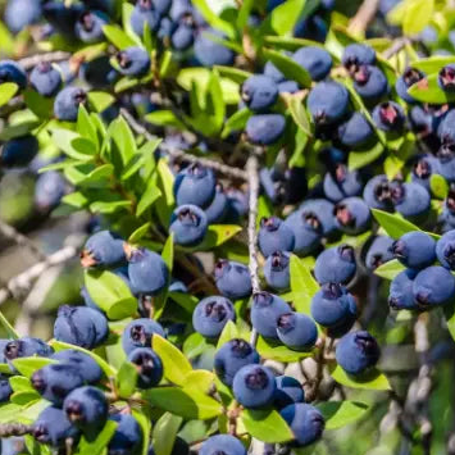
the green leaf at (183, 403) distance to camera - 25.8 cm.
